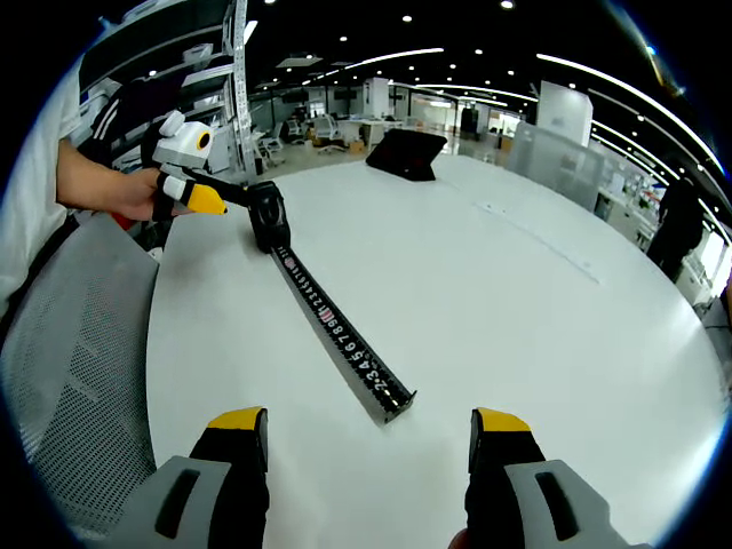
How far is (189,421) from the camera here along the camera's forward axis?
0.13 metres

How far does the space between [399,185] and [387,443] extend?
0.48 m

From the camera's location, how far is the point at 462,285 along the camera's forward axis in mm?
256

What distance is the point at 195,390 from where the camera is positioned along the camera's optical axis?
15.6 centimetres

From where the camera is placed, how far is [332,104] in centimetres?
443.4

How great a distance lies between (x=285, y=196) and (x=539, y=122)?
5.62m

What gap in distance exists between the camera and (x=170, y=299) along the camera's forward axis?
23.8 centimetres

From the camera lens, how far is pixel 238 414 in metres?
0.08

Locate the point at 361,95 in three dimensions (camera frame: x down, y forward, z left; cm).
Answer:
(-463.1, 437.6, 17.9)

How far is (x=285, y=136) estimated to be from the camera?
4374mm

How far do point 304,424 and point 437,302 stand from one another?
0.546ft

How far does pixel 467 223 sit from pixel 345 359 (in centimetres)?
30.5

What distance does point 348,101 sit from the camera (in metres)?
4.50

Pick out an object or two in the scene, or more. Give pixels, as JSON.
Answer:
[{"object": "grey mesh chair", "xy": [69, 378]}]

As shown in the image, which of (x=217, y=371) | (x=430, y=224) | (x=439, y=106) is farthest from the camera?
(x=439, y=106)

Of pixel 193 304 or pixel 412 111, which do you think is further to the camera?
pixel 412 111

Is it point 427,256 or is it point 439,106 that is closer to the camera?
point 427,256

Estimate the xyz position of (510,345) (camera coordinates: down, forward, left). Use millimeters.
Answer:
(52, 195, -132)
